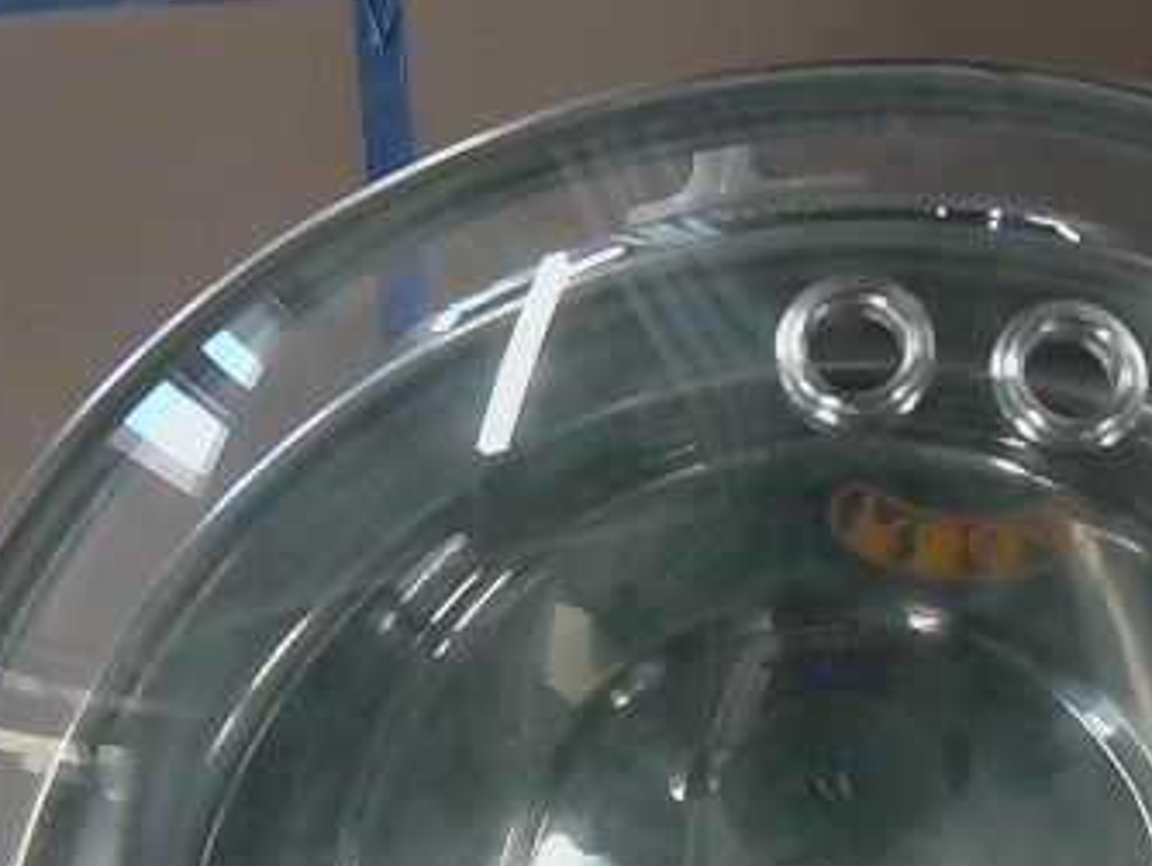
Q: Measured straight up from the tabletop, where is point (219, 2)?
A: About 0.0 centimetres.
